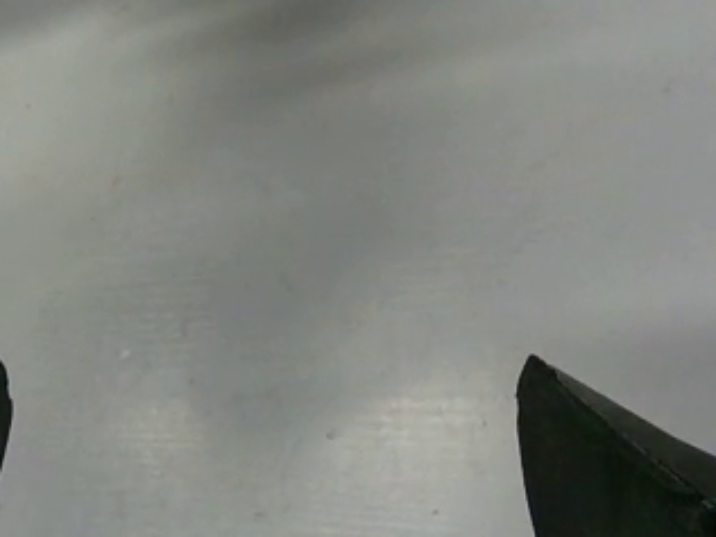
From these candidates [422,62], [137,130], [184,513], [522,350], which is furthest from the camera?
[137,130]

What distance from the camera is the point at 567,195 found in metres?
0.304

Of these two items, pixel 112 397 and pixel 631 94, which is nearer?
pixel 631 94

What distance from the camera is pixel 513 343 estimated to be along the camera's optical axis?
294 millimetres

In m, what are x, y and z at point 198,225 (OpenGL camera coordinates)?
(-0.064, 0.017, -0.353)

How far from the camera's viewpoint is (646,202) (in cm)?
29.4

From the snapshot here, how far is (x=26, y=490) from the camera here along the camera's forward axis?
34.2cm

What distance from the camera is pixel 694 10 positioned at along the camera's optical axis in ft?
1.014

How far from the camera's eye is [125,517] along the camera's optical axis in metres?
0.323

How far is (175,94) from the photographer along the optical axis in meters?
0.379

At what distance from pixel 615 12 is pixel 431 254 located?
0.107 m

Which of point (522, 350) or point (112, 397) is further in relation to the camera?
point (112, 397)

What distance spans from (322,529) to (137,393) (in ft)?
0.306

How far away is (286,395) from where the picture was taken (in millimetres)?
316

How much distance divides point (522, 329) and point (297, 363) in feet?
0.262

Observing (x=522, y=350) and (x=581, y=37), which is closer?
(x=522, y=350)

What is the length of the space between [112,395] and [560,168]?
18.8 centimetres

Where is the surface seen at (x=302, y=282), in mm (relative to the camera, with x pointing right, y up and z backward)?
(-21, -5, -328)

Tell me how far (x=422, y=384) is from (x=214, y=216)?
0.111 metres

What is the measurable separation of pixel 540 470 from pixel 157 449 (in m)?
0.219

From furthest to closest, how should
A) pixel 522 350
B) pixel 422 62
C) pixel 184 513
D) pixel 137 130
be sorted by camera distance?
pixel 137 130 → pixel 422 62 → pixel 184 513 → pixel 522 350

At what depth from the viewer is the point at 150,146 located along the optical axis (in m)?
0.375

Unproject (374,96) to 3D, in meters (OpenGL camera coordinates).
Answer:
(0.006, 0.066, -0.343)
